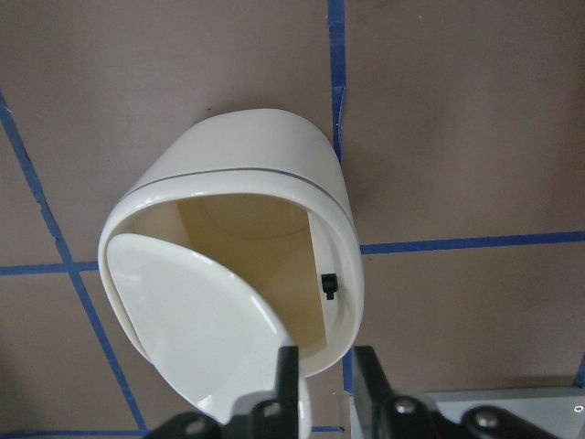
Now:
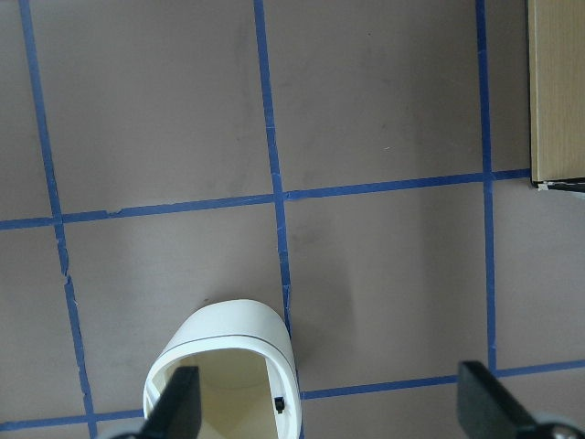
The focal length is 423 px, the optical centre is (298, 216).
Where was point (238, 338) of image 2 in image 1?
[254, 175]
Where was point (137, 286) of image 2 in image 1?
[96, 85]
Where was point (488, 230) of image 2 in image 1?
out of view
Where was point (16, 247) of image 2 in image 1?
out of view
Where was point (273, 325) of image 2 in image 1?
[316, 151]
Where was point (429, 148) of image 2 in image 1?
out of view
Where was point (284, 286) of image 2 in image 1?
[336, 88]
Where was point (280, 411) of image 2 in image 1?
[330, 294]
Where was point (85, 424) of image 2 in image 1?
[65, 275]
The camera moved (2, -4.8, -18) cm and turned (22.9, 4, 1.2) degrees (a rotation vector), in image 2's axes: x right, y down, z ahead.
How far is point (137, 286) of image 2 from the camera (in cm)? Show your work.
Same point in image 1: (96, 85)
Lens distortion: small
With the camera's turn undone = (96, 85) rotated by (-22.9, -4, -1.2) degrees = (66, 261)
Parallax in x = 66 - 137 = -71 px
Pixels from centre = 66 - 298 = -232 px
Depth = (focal length * move right - pixels from centre * move ahead) / parallax = (423 * 2 - (-232) * (-18)) / (-71) = (846 - 4176) / (-71) = -3330 / (-71) = 46.9 cm
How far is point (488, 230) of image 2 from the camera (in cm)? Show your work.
Same point in image 1: out of view, so can't triangulate
Estimated depth: about 48.0 cm
